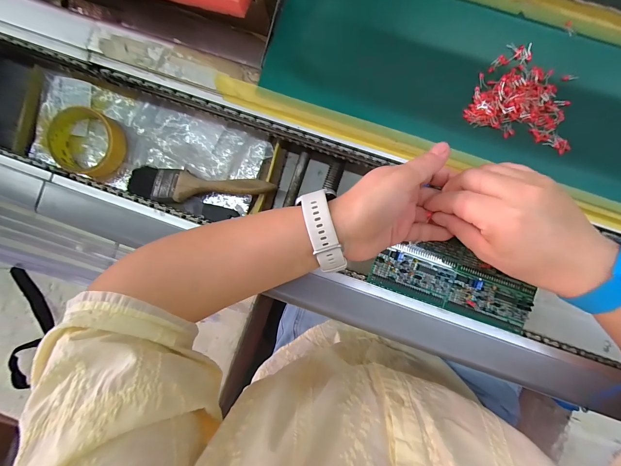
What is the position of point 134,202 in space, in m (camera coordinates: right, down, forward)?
(-0.194, -0.034, 0.321)

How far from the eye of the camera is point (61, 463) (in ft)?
0.506

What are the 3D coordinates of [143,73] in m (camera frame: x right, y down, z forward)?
(-0.182, -0.174, 0.318)

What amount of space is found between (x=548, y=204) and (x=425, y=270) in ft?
0.435

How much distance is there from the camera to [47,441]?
167mm

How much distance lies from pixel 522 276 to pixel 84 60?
0.481m

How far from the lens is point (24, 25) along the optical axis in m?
0.321

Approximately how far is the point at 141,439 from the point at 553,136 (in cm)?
42.5

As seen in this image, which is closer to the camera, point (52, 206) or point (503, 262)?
point (503, 262)

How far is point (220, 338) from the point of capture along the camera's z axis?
53.8 cm

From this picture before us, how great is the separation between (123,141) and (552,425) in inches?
33.93

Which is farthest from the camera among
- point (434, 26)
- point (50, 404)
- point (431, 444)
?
point (434, 26)

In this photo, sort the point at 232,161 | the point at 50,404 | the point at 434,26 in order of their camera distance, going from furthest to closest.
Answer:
the point at 232,161, the point at 434,26, the point at 50,404

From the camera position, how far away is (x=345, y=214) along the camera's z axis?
0.219 m

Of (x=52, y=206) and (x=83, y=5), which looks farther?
(x=83, y=5)

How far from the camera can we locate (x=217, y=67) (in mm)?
307

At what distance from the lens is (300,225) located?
22.5 centimetres

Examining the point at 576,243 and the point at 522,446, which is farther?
the point at 522,446

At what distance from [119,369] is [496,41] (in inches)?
17.28

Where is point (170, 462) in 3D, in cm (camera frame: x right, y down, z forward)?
(-8.3, 13.7, 17.3)

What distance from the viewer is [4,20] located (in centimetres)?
32.4

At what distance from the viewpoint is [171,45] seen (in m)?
0.314
